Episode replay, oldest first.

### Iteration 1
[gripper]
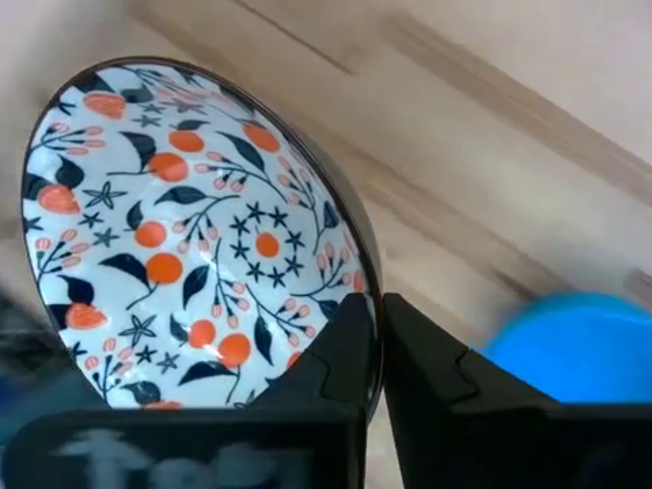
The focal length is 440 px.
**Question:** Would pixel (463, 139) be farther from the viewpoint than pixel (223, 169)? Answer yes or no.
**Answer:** Yes.


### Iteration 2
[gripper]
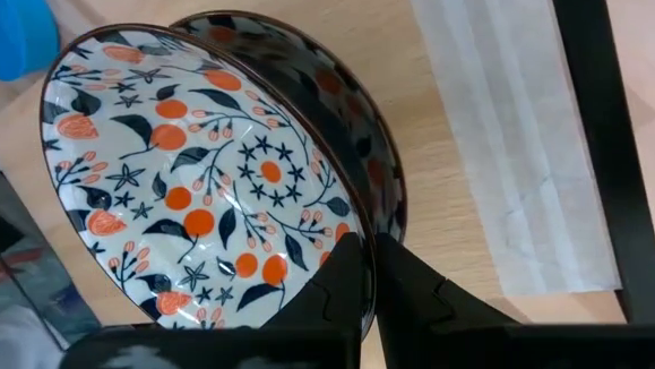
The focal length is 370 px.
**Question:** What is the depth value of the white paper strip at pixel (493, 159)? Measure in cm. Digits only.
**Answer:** 15.2

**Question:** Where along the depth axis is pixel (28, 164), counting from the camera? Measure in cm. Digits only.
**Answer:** 30.1

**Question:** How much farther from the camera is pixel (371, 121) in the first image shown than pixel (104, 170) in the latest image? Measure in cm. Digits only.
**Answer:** 11.3

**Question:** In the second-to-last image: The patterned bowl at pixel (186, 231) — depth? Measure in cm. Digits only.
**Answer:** 15.0


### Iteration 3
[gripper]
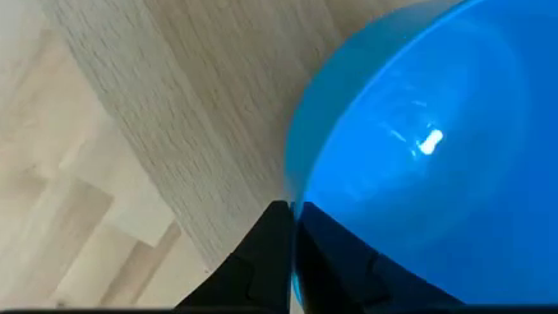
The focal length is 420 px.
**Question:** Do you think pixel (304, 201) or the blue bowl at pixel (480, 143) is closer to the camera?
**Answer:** pixel (304, 201)

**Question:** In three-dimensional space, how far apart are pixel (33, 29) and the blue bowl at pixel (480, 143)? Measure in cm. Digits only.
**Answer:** 25.4

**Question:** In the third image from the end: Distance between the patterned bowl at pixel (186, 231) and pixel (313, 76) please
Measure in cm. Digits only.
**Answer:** 16.7

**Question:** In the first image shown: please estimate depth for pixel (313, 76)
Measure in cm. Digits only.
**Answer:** 27.7

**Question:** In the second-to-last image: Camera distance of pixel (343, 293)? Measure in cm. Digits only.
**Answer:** 6.8

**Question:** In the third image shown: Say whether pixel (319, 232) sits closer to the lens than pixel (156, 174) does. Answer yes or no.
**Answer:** Yes.

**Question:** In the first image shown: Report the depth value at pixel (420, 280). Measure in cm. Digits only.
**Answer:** 28.9

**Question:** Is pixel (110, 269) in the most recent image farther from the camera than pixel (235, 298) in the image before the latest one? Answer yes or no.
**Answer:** Yes.

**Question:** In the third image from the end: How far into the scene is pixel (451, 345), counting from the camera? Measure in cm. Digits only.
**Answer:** 7.6

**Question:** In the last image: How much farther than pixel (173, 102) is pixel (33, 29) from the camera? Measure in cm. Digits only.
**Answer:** 11.1

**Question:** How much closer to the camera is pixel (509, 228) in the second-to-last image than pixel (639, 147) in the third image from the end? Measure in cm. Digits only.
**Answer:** 5.7

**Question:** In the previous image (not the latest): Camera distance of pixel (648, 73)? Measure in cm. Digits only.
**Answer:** 21.9

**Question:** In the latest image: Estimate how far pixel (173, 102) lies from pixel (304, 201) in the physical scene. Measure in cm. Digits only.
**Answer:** 6.2

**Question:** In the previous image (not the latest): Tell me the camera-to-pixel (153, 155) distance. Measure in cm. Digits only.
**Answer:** 15.7

